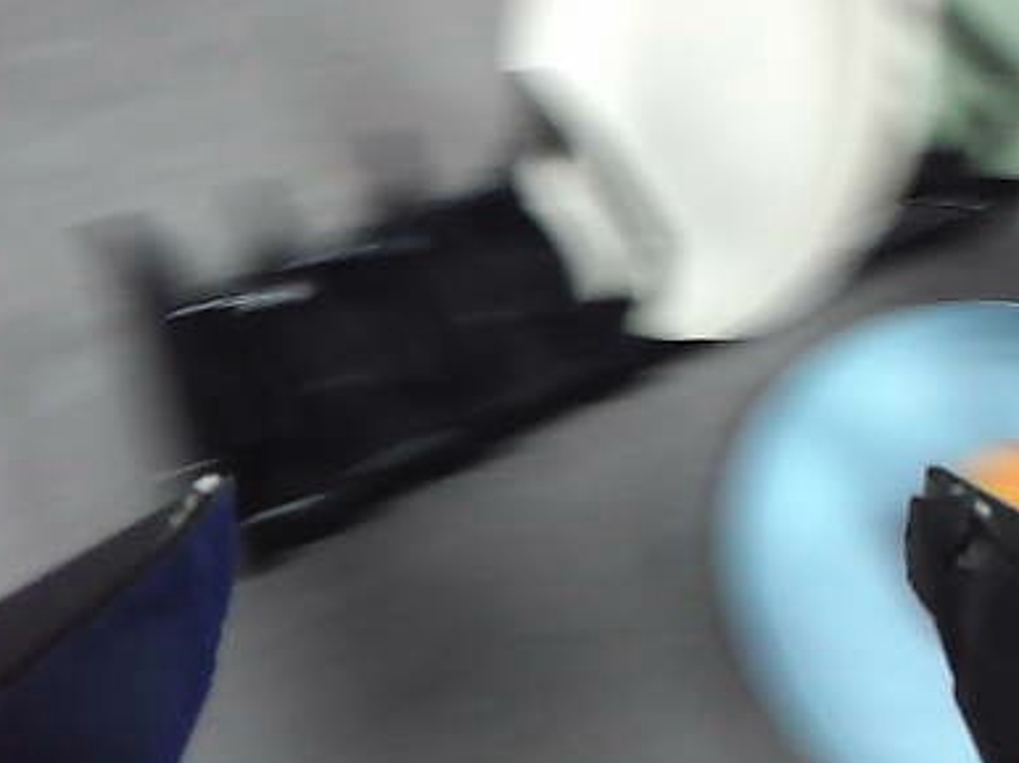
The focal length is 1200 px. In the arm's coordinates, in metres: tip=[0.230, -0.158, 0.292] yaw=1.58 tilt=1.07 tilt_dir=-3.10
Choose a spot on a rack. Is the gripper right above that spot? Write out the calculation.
Rack: at (402, 378)
Where the gripper would land: below the image
Error right in the image ≈ -0.083 m
Error up in the image ≈ 0.207 m
Image right, in the arm's axes = (cos(yaw), sin(yaw)) = (cos(1.58), sin(1.58)) = (-0.009, 1.000)
Image up, in the arm's axes = (-sin(yaw), cos(yaw)) = (-1.000, -0.009)
Move = error right × image right + error up × image up = -0.083 × (-0.009, 1.000) + 0.207 × (-1.000, -0.009) = (-0.206, -0.085) m
Goal = tip + move = (0.230, -0.158) + (-0.206, -0.085) = (0.024, -0.243) m
Length of the move = √((-0.206)² + (-0.085)²) = 0.223 m
Lined up (within 0.02 m)? 0.223 ≥ 0.02, so no
